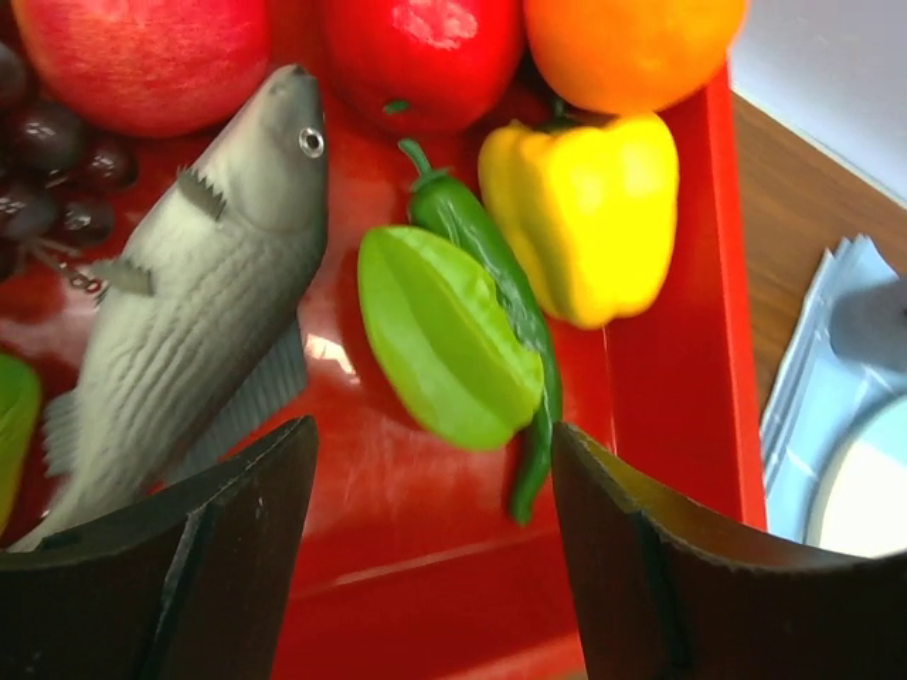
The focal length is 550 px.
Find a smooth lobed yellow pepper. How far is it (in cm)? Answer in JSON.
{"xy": [581, 197], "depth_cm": 20.9}
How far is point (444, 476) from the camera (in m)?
0.252
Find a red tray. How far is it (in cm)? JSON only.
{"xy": [420, 584], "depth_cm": 23.5}
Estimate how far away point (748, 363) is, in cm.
22.1
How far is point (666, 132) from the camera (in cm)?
21.3
